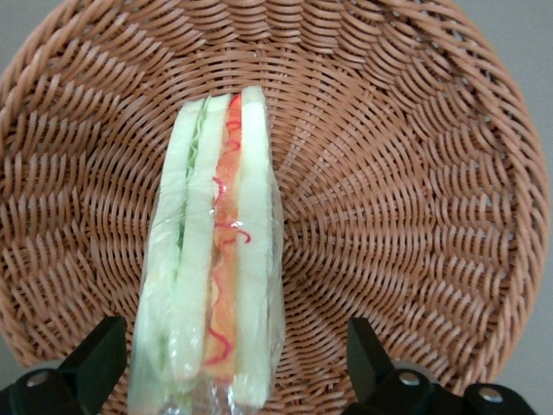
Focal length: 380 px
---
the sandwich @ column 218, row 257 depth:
5.7 inches
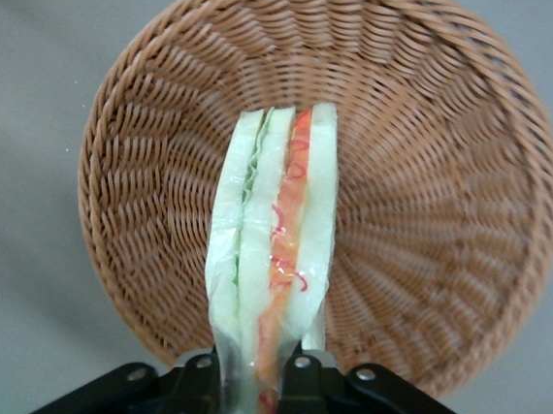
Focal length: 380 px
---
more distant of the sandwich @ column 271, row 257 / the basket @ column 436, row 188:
the basket
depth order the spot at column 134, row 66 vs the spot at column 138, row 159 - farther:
the spot at column 138, row 159
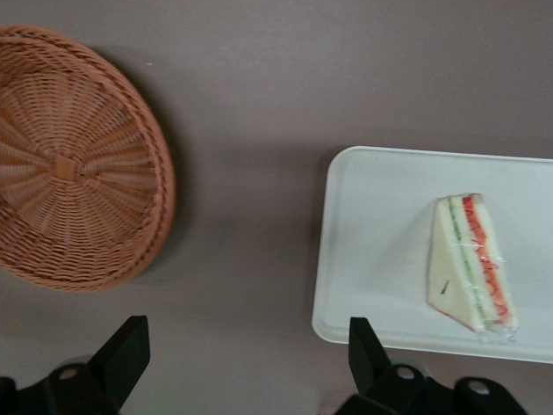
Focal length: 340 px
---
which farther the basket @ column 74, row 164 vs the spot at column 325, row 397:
the spot at column 325, row 397
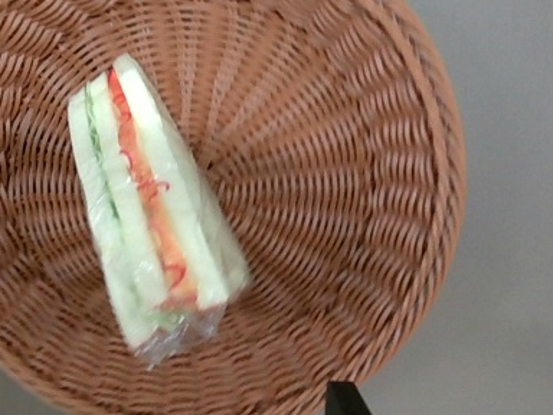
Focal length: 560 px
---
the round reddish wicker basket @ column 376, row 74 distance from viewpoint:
12.0 inches
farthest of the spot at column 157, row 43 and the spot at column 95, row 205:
the spot at column 157, row 43
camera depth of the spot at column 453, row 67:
13.6 inches
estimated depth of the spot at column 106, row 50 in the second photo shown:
10.8 inches
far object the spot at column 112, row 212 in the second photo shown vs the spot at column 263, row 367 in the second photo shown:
the spot at column 112, row 212 in the second photo shown
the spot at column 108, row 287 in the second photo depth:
10.4 inches
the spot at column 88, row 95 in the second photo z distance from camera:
11.3 inches
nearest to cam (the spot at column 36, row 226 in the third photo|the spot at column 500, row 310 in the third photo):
the spot at column 500, row 310 in the third photo
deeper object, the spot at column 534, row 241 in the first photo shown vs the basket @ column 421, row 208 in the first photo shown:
the basket @ column 421, row 208 in the first photo shown
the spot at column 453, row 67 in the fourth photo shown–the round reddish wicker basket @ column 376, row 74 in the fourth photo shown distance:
2.6 inches
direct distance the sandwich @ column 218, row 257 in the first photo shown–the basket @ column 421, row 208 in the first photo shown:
5.4 inches
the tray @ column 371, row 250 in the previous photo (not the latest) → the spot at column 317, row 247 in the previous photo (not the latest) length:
2.7 inches
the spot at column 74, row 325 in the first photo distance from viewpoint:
8.9 inches
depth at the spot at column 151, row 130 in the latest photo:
10.4 inches
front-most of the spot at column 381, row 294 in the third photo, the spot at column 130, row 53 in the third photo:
the spot at column 130, row 53 in the third photo
